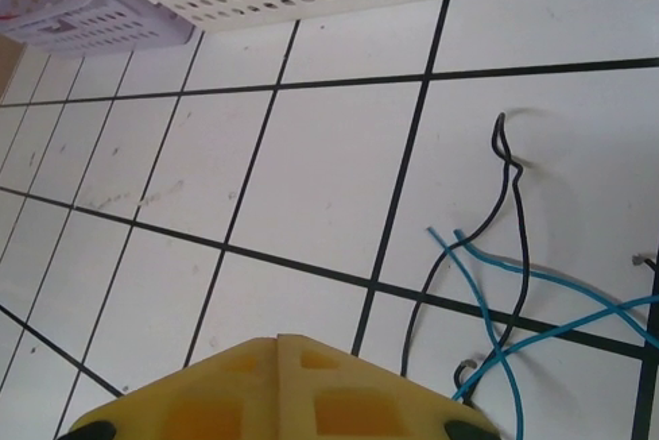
1. Would the centre of the photo get closer to the lilac basket at (73, 34) if the lilac basket at (73, 34) were nudged slightly leftward?
no
2. Nudging the lilac basket at (73, 34) so it sits further from the image's vertical centre line means moving it which way, right or left?
left
